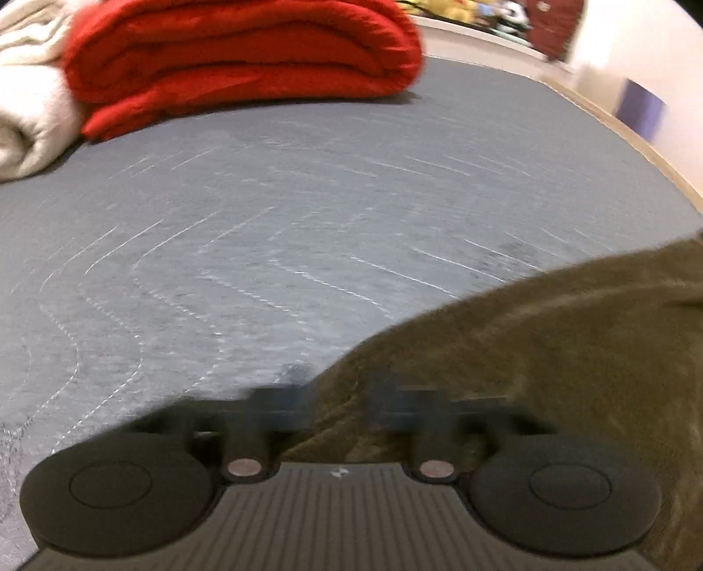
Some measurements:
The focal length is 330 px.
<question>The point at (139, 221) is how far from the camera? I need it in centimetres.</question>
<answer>26.9 cm.</answer>
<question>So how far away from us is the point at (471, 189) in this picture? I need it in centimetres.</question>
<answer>33.0 cm.</answer>
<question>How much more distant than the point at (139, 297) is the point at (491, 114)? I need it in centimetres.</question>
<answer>30.8 cm.</answer>
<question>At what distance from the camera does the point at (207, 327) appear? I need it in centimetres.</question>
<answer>20.5 cm.</answer>
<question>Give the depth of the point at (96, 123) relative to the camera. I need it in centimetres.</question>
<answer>37.1 cm.</answer>
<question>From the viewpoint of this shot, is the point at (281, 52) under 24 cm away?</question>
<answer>Nope.</answer>
